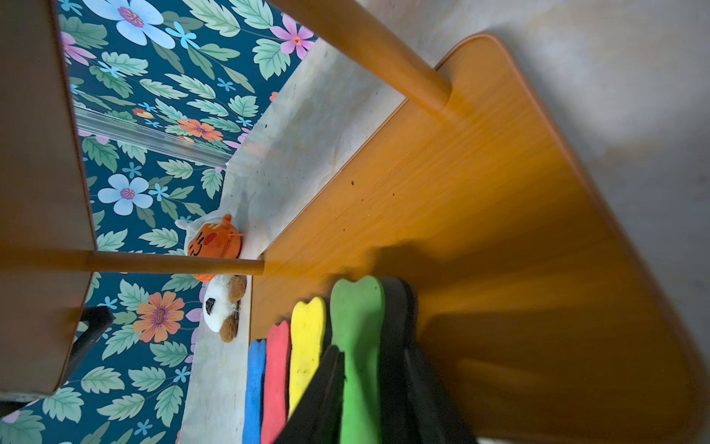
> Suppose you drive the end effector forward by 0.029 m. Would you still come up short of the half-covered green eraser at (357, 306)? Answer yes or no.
No.
